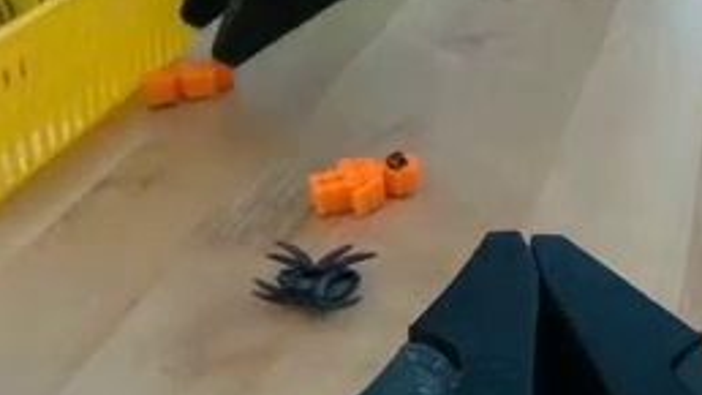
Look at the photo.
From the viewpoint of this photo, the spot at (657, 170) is 27.6 cm away.
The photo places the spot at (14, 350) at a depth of 23.7 cm.
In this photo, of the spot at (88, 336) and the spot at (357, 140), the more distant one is the spot at (357, 140).
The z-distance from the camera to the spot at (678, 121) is 29.8 cm.
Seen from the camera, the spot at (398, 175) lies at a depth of 27.0 cm.
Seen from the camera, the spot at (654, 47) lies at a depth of 34.4 cm.
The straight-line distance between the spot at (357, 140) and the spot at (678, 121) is 11.2 cm.
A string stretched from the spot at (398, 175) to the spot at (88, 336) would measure 9.8 cm.
